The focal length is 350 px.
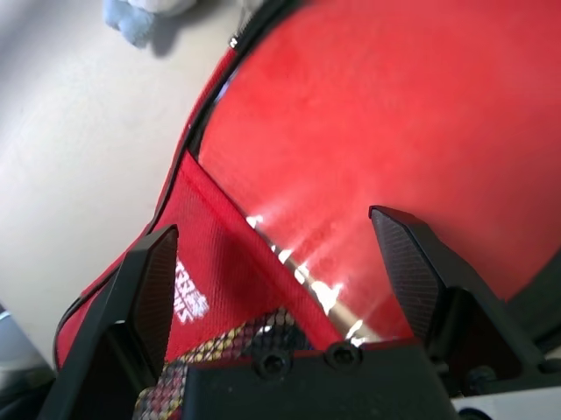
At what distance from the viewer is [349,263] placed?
0.139m

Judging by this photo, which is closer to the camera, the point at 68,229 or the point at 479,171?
the point at 479,171

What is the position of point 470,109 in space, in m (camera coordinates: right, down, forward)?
(0.072, -0.037, 0.127)

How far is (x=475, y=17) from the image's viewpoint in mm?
125

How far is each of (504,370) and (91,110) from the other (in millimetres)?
215

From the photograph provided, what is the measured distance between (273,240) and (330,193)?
1.25 inches

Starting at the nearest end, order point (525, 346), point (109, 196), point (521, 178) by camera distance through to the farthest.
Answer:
point (525, 346) → point (521, 178) → point (109, 196)

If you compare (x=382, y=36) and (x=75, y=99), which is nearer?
(x=382, y=36)

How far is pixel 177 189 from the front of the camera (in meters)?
0.173

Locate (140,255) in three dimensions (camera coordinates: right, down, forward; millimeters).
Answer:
(-38, 13, 98)

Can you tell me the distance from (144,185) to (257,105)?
0.073m

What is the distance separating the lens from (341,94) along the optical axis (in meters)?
0.149

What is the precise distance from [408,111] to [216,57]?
0.096m

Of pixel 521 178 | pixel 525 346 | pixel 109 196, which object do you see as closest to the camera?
pixel 525 346

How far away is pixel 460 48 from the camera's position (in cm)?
12.8

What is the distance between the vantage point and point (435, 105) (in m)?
0.133

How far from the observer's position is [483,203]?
124mm

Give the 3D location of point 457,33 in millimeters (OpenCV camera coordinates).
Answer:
(68, -66, 128)

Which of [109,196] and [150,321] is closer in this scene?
[150,321]

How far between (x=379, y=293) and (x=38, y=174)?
20.2 centimetres

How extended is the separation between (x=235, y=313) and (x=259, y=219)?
0.143 ft

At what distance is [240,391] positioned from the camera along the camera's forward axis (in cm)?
5.8

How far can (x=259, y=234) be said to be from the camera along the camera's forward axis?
0.155m
